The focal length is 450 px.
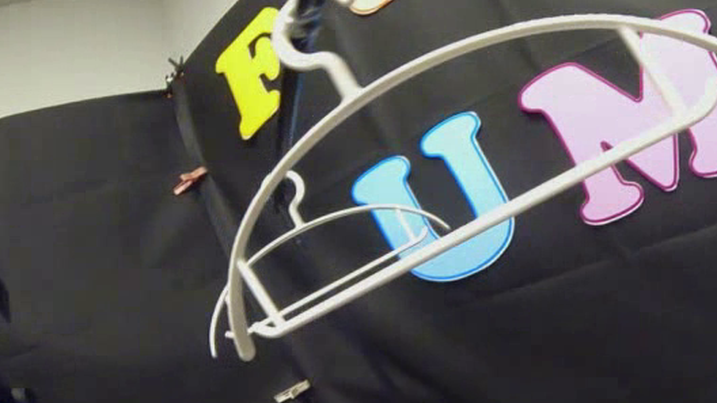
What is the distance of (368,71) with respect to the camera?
838 mm

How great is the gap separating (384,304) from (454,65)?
556 millimetres

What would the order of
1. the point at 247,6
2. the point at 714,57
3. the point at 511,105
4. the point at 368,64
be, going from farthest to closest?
the point at 247,6
the point at 368,64
the point at 511,105
the point at 714,57

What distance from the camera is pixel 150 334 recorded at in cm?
108.7

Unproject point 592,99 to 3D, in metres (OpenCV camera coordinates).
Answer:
(0.347, -0.190, 0.586)

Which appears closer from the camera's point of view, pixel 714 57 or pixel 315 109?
pixel 714 57

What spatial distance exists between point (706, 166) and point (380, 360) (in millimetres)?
807

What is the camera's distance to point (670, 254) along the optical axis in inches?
21.23

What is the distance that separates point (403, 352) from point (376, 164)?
0.453 m

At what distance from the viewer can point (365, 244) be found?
0.903 meters

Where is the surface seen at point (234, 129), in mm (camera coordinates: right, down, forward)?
(-334, -211, 1095)

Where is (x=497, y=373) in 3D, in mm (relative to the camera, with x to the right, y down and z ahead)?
(259, 390, 768)

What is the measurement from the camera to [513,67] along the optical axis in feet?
2.170

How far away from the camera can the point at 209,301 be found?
47.76 inches

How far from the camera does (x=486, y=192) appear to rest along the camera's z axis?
0.719m

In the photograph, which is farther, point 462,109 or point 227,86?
point 227,86

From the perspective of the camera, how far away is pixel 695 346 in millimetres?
525

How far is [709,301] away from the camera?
505 millimetres

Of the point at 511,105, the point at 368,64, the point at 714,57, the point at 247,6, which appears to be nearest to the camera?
the point at 714,57

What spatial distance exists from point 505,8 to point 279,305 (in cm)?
92.5

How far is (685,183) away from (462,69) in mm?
433

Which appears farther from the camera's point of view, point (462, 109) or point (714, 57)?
point (462, 109)

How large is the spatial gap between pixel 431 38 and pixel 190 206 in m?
0.851
